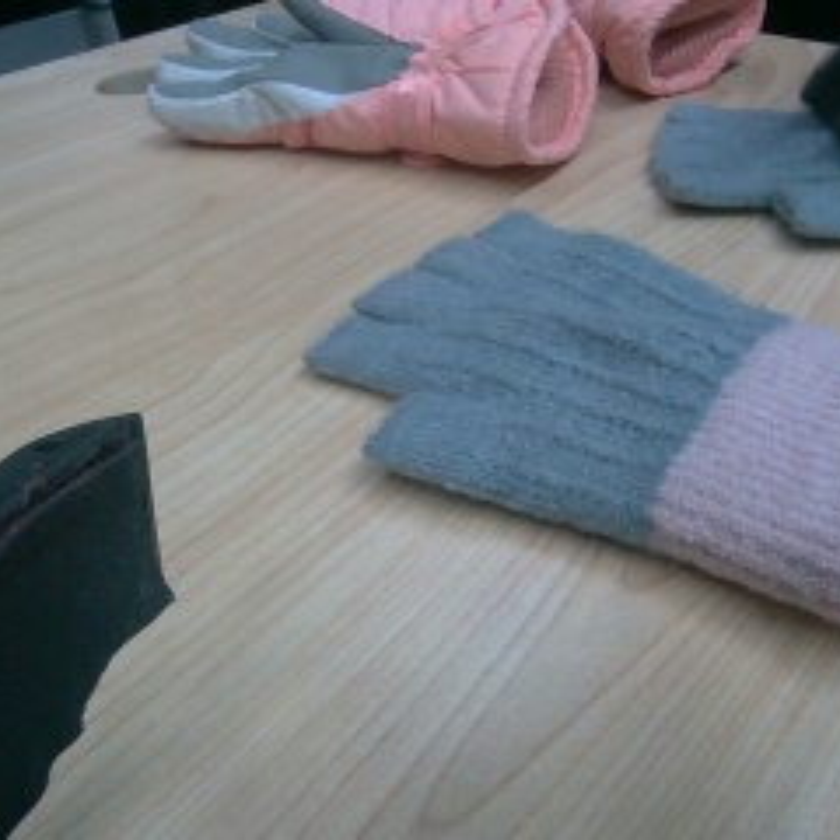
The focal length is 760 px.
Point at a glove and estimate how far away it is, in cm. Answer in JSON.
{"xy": [456, 78], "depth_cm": 28.2}
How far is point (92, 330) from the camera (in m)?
0.231
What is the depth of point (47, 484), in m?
0.074
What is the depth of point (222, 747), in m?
0.130
